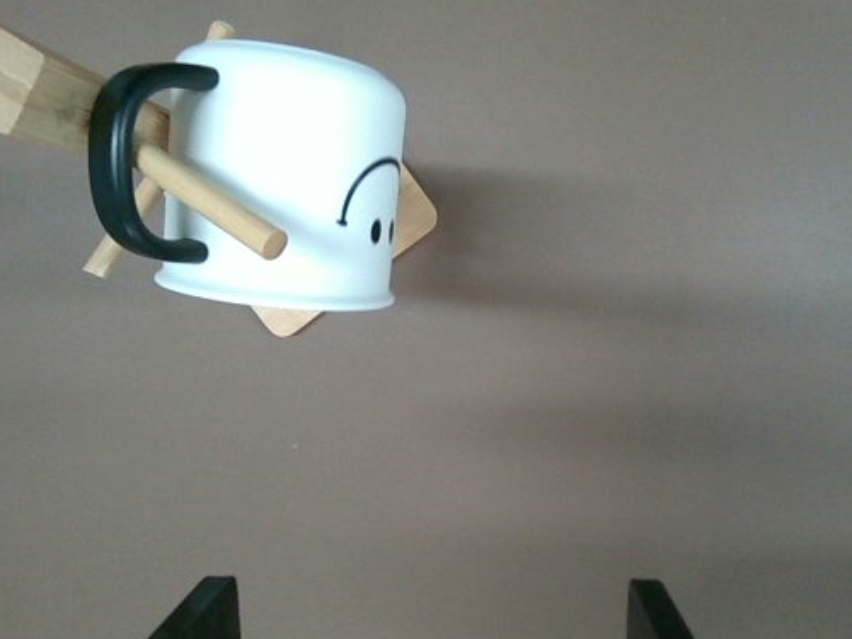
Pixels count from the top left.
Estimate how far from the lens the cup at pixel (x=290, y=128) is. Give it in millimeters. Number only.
222
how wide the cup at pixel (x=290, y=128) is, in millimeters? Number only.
104
